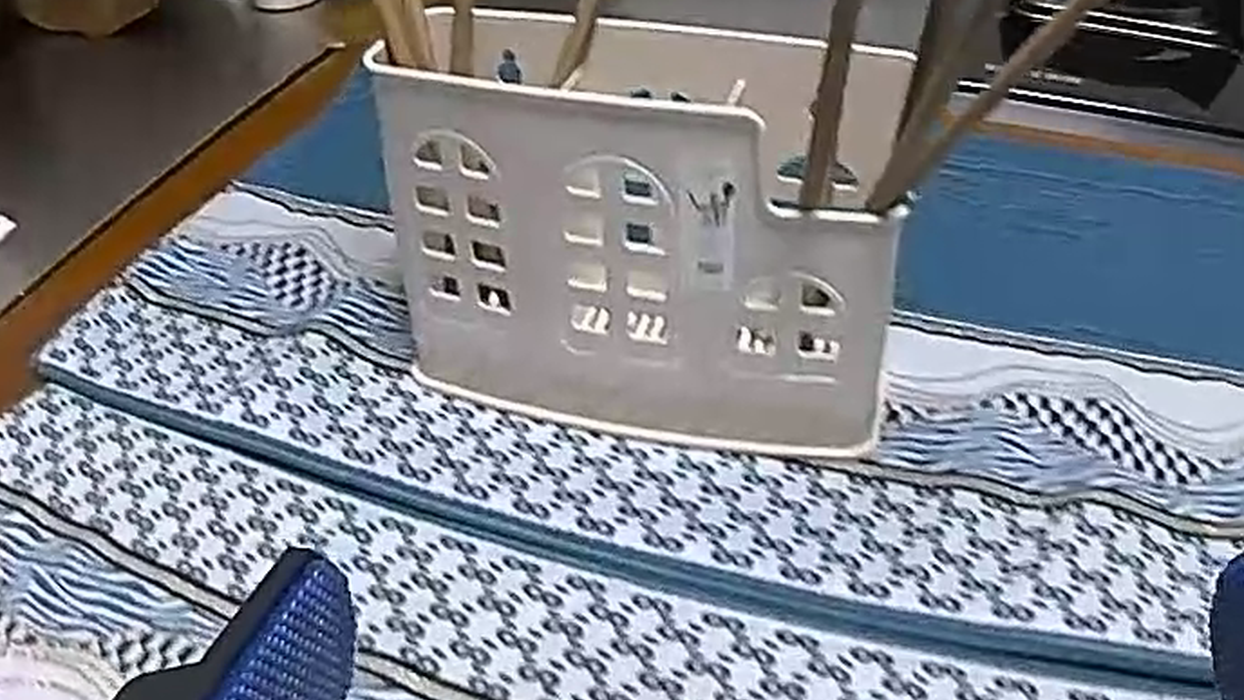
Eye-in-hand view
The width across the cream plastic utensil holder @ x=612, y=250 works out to 18.7 centimetres.
